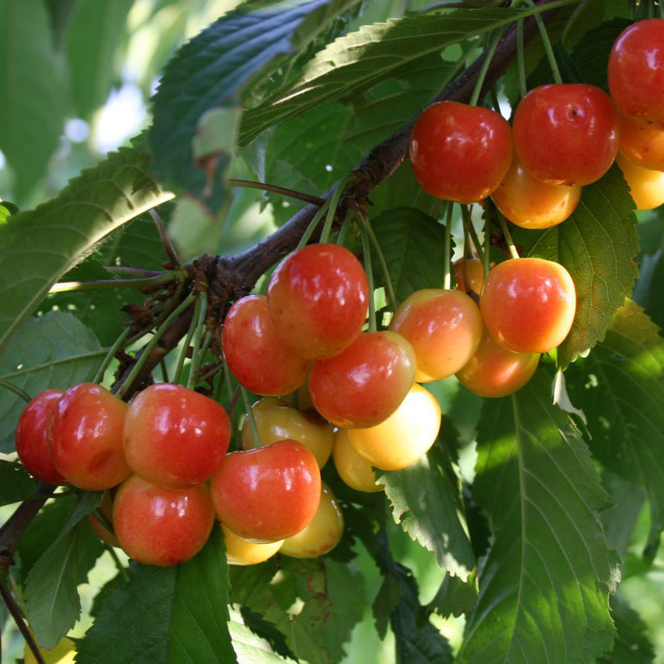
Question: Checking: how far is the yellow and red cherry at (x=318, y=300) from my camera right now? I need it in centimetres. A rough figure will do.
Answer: 21cm

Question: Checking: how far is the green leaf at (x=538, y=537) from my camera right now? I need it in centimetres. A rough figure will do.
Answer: 28cm

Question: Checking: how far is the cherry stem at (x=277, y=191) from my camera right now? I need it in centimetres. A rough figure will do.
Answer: 26cm

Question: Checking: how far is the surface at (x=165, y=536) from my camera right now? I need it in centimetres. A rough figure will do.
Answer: 24cm

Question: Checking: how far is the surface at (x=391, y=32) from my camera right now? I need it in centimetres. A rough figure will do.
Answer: 24cm

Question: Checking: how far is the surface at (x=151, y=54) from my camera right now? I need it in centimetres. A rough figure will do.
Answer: 31cm

